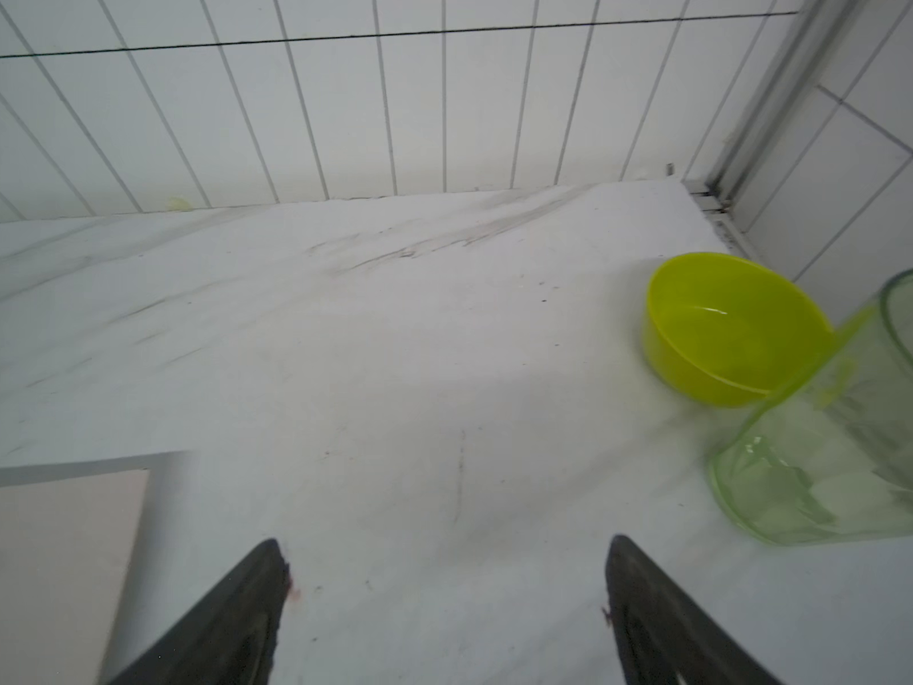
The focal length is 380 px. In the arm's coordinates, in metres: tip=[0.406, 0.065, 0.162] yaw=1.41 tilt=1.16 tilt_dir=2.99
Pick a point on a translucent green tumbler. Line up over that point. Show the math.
Translucent green tumbler: at (869, 452)
Going straight down, the gripper lands at: (447, 629)
Error right in the image ≈ 0.163 m
Error up in the image ≈ 0.043 m
Image right, in the arm's axes = (cos(yaw), sin(yaw)) = (cos(1.41), sin(1.41)) = (0.160, 0.987)
Image up, in the arm's axes = (-sin(yaw), cos(yaw)) = (-0.987, 0.160)
Move = error right * image right + error up * image up = 0.163 * (0.160, 0.987) + 0.043 * (-0.987, 0.160) = (-0.016, 0.168) m
Goal = tip + move = (0.406, 0.065) + (-0.016, 0.168) = (0.390, 0.233) m
Length of the move = sqrt((-0.016)^2 + 0.168^2) = 0.169 m
Lined up already (within 0.02 m)? 0.169 >= 0.02, so no
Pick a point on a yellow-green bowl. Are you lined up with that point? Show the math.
Yellow-green bowl: at (736, 329)
Going straight down, the gripper lands at: (447, 629)
Error right in the image ≈ 0.220 m
Error up in the image ≈ 0.172 m
Image right, in the arm's axes = (cos(yaw), sin(yaw)) = (cos(1.41), sin(1.41)) = (0.160, 0.987)
Image up, in the arm's axes = (-sin(yaw), cos(yaw)) = (-0.987, 0.160)
Move = error right * image right + error up * image up = 0.220 * (0.160, 0.987) + 0.172 * (-0.987, 0.160) = (-0.135, 0.245) m
Goal = tip + move = (0.406, 0.065) + (-0.135, 0.245) = (0.271, 0.310) m
Length of the move = sqrt((-0.135)^2 + 0.245^2) = 0.280 m
Lined up (within 0.02 m)? 0.280 >= 0.02, so no
